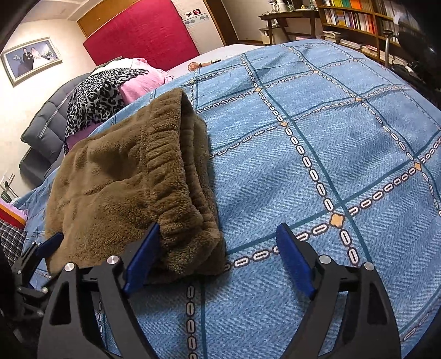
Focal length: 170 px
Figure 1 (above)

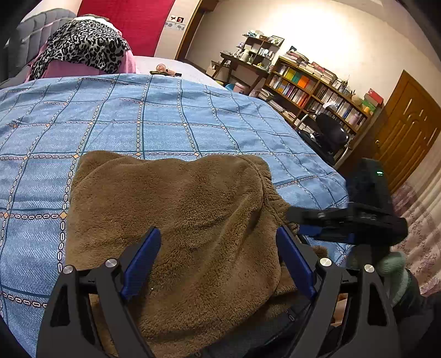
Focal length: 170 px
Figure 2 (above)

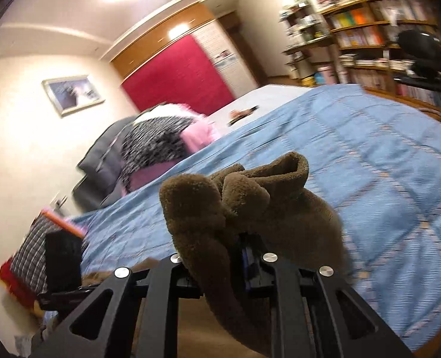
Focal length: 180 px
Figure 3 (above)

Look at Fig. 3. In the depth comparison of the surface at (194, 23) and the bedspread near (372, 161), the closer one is the bedspread near (372, 161).
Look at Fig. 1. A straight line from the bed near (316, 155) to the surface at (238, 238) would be 4.2 inches long.
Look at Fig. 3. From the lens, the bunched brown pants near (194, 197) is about 3.2 inches away.
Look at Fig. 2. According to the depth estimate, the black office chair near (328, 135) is 57.5 inches from the camera.
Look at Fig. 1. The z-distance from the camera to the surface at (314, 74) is 8.8 inches.
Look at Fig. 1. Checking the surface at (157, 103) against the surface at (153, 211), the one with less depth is the surface at (153, 211).
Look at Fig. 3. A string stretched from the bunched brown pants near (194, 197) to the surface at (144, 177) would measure 49.2 inches.
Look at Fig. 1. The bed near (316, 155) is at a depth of 5.6 inches.
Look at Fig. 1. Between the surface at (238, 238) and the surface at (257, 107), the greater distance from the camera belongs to the surface at (257, 107).
